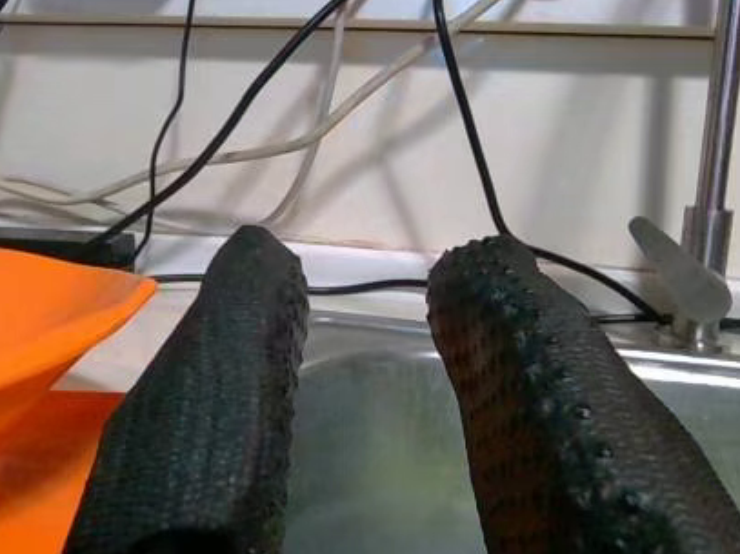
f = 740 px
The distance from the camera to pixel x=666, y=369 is 44.2 cm.
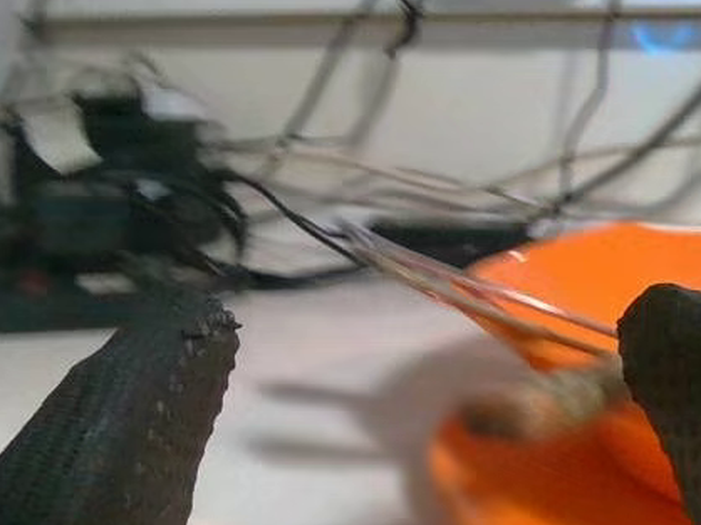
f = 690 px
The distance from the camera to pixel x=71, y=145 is 54.5 cm.
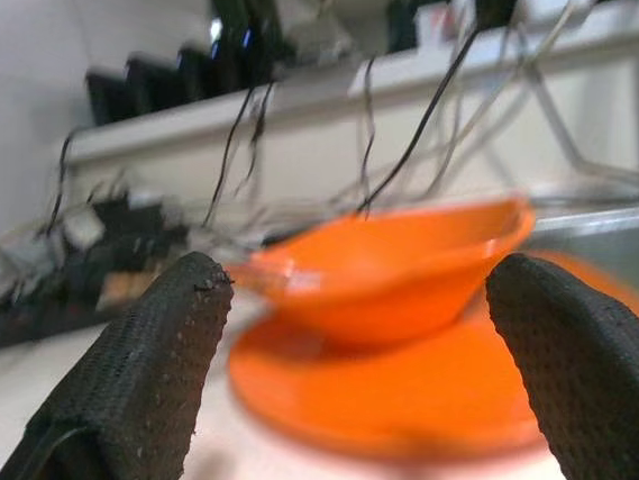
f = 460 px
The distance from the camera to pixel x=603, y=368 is 6.6 cm.
